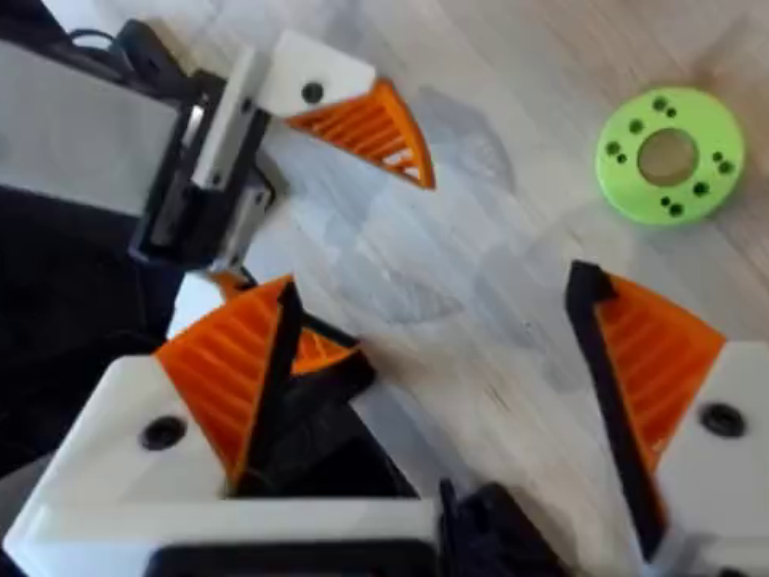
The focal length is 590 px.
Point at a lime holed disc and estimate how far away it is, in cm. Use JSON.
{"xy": [670, 154], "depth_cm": 39.1}
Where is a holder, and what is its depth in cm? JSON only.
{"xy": [635, 183], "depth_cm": 38.6}
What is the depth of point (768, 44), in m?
0.369
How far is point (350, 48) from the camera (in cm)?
45.4
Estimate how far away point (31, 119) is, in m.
0.236
